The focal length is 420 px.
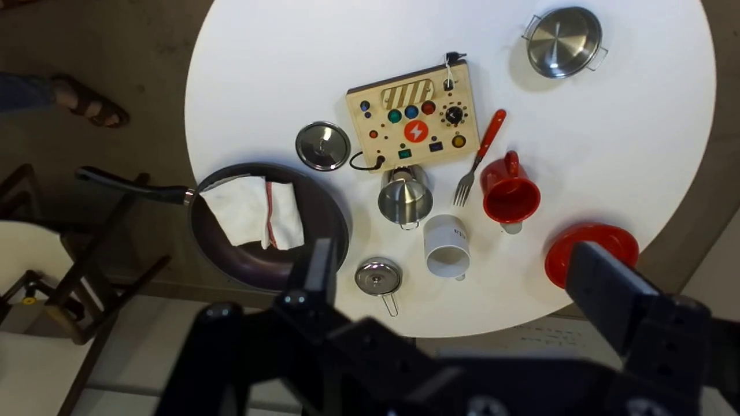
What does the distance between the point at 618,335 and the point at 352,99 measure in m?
0.60

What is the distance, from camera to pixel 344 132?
74.7cm

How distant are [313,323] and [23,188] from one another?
2.17 m

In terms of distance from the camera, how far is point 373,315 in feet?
3.28

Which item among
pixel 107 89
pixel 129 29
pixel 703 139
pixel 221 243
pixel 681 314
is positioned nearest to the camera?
pixel 681 314

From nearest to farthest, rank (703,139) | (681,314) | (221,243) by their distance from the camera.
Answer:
(681,314), (703,139), (221,243)

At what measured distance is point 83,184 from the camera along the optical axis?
1789 millimetres

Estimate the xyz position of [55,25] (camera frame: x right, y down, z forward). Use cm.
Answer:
(-105.8, -61.6, 143.0)

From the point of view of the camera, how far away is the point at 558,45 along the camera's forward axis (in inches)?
24.12

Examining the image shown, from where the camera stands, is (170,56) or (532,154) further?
(170,56)

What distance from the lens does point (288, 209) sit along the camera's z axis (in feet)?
2.76

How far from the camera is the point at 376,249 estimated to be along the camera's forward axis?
2.915ft

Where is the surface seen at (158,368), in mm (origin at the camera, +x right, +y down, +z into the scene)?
(-922, 695, 1845)

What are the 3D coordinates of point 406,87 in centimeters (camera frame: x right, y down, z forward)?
(5.5, -18.8, 65.7)

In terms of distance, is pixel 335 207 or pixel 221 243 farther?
pixel 221 243

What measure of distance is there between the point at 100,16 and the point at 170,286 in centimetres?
124.7

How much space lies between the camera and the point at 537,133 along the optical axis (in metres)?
0.71

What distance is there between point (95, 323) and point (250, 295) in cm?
66.9

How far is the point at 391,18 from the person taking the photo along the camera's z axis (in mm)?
637

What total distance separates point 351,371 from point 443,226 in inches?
27.74

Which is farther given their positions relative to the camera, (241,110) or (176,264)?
(176,264)

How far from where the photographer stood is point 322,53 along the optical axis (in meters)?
0.68

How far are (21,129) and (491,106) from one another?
185.7 centimetres
